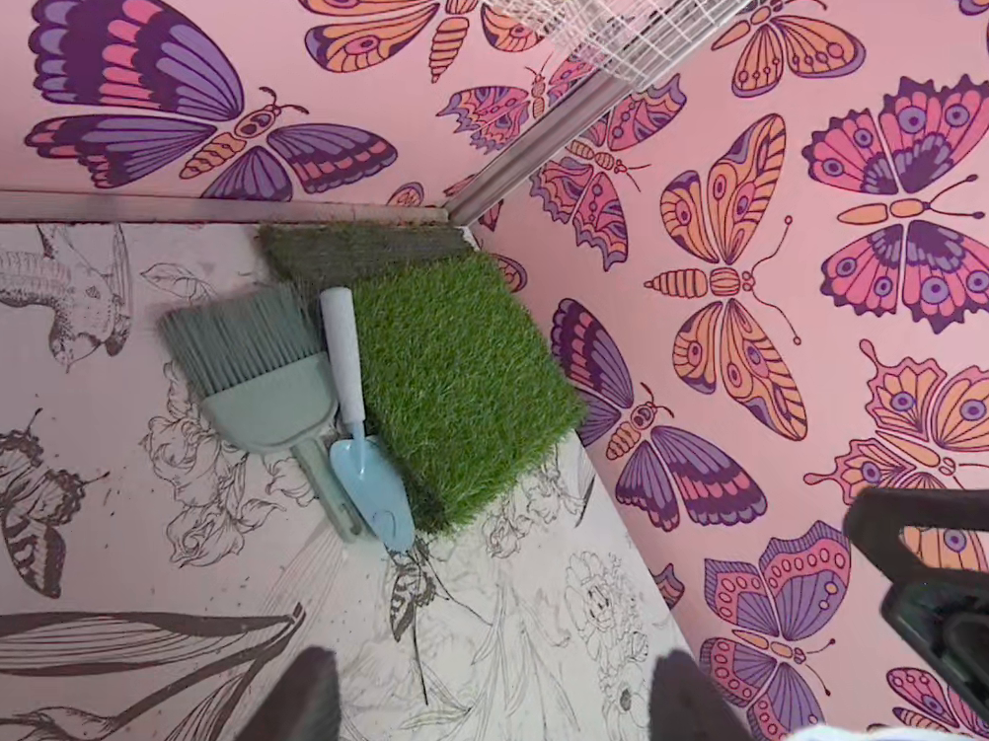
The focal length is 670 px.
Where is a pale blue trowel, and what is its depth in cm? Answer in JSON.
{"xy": [365, 468], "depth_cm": 51.7}
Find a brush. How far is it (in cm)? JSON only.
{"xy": [247, 344], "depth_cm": 48.7}
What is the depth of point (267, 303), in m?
0.520
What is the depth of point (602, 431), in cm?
85.3
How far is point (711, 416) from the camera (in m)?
0.784
